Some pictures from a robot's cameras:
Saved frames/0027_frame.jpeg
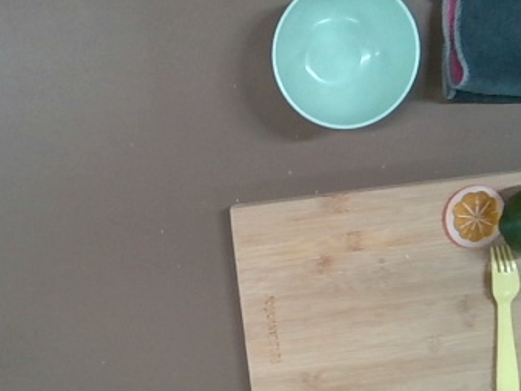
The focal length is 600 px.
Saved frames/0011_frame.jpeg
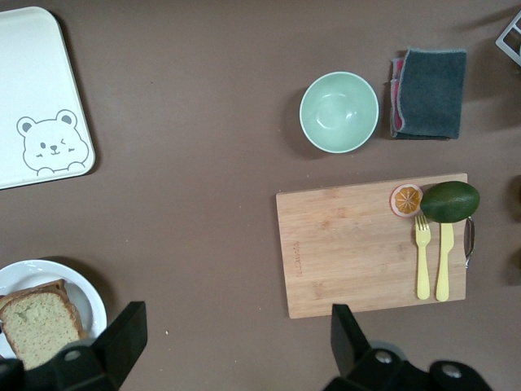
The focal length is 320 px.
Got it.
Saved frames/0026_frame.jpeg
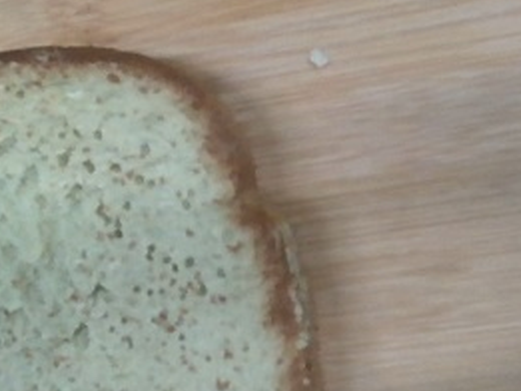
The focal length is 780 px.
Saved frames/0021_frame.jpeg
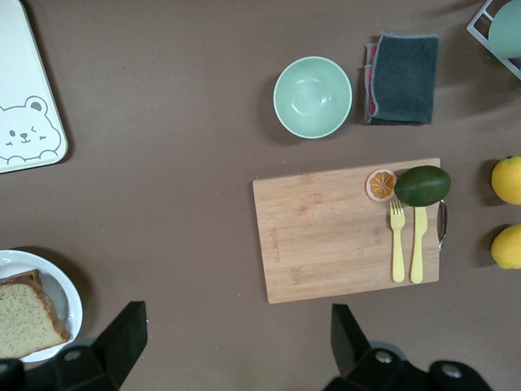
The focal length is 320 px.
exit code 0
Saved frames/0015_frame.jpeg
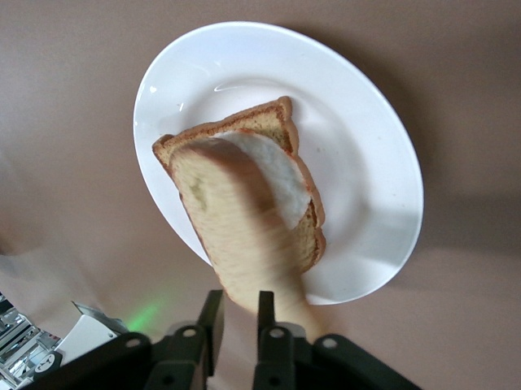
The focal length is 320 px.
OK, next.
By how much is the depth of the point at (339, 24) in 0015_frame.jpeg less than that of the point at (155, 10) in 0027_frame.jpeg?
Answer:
13.6 inches.
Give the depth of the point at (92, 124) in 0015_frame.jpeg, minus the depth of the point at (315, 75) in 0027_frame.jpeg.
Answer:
-7.9 inches.
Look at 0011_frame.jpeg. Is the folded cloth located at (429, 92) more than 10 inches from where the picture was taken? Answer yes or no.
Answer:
Yes.
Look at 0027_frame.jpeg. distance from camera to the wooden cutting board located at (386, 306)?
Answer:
22.4 inches.
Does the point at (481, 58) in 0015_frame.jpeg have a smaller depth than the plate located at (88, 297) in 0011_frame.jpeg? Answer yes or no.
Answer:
Yes.
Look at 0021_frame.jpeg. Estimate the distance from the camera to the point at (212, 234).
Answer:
22.5 inches.
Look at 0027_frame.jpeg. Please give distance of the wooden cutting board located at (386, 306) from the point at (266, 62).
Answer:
9.9 inches.
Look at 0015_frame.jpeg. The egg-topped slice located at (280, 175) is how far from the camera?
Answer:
8.0 inches.
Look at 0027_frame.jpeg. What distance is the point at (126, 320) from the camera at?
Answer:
22.3 inches.
